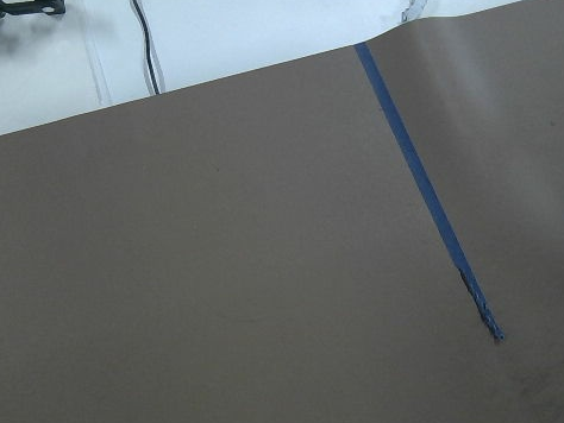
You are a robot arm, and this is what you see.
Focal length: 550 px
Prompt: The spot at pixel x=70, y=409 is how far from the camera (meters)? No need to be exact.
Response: 0.34 metres

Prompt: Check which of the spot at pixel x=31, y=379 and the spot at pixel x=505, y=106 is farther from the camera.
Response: the spot at pixel x=505, y=106

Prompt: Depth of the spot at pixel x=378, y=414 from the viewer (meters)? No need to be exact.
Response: 0.36 metres

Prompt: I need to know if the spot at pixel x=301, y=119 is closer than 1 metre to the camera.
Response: yes

